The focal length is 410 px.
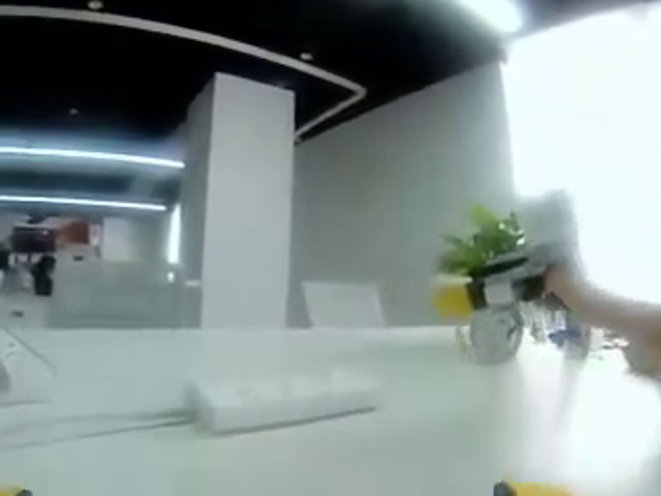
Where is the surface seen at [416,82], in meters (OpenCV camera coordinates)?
(0.685, -1.252, 2.930)

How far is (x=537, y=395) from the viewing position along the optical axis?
19.30 inches

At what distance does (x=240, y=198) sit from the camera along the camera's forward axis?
287.5cm

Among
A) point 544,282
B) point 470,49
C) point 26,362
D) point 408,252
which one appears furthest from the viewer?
point 408,252

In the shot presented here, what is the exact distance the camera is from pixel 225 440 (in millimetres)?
297

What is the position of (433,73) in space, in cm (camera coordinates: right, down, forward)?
(78.9, -127.5, 277.3)

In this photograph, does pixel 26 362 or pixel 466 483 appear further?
pixel 26 362

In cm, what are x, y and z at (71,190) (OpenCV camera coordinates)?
(-286.2, -73.9, 396.4)

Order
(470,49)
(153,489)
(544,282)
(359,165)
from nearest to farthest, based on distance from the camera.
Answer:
(153,489), (544,282), (470,49), (359,165)

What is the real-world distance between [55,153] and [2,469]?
4.617 meters

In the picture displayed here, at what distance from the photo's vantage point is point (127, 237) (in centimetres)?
434.0

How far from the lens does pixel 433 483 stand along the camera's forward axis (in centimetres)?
24.1

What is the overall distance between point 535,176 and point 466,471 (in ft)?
7.554

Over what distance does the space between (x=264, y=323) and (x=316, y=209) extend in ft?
4.625

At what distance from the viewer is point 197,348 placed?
0.745 m

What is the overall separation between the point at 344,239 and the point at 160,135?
6.897 feet

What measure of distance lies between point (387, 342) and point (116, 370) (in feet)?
2.252

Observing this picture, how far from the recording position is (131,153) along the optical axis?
4.052 metres

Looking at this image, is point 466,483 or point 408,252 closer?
point 466,483

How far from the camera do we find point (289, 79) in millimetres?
3106

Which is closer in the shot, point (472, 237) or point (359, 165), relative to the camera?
point (472, 237)

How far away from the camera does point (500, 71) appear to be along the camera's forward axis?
2.367 m

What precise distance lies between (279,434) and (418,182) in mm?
2779
